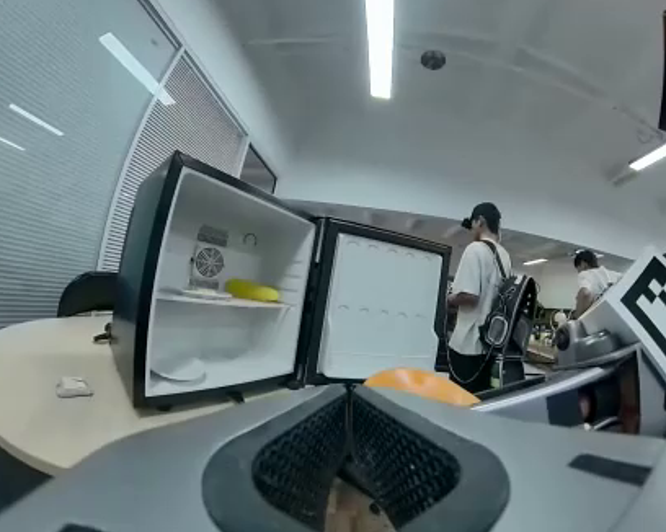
[request] How far is the surface at (319, 98) away from the surface at (307, 105)? In feet, please. Answer in JSON.
[reply] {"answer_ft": 0.7}
[request] The surface at (322, 444) nearer to the lens than the surface at (319, 98)? Answer in JSON.
[reply] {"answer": true}
[request] Looking at this photo, what's the depth of the surface at (328, 410)? In feet, please. Answer in JSON.
[reply] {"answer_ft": 0.3}
[request] What's the z-distance of the surface at (436, 224) from the camera? In feet, please. Answer in JSON.
[reply] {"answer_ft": 9.5}
